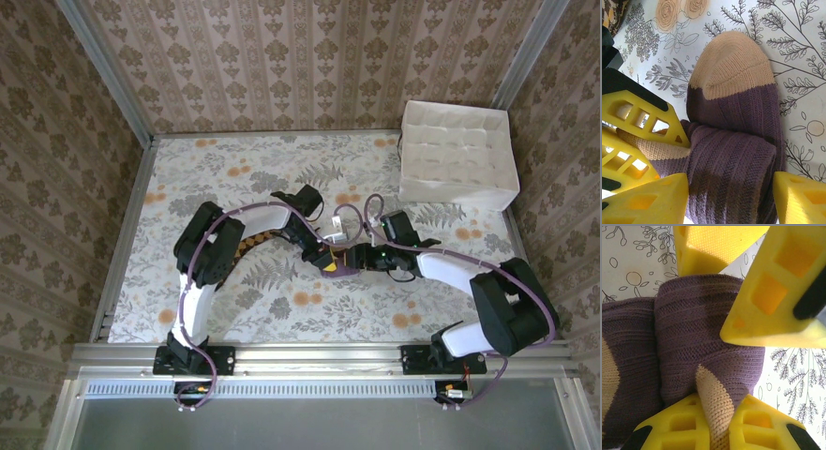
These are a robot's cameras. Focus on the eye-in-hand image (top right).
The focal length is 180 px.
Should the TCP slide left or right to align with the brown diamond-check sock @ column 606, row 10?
left
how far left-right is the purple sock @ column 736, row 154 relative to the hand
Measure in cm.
right: 0.3 centimeters
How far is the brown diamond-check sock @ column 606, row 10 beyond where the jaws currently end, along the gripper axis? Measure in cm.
20.7 centimeters
